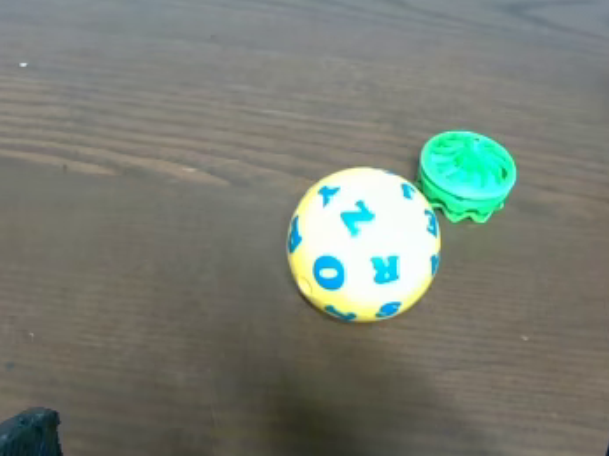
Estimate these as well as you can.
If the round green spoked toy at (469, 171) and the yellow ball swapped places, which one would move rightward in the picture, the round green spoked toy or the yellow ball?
the yellow ball

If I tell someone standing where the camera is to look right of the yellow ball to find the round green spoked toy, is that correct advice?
yes

